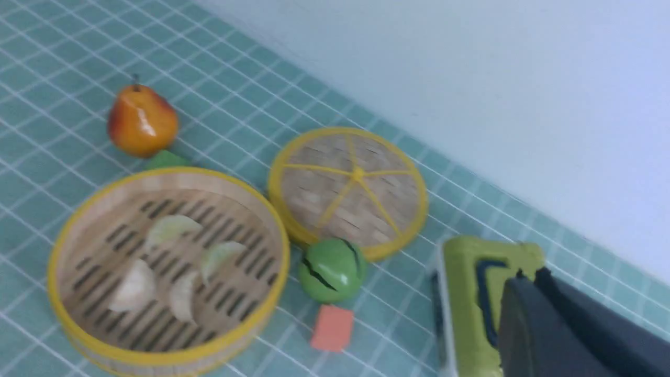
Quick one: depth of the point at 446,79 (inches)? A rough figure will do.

25

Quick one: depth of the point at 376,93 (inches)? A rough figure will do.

28

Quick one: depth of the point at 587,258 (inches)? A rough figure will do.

25

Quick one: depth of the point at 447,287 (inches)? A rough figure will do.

19

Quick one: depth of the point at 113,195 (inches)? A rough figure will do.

18

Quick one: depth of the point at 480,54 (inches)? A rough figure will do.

23

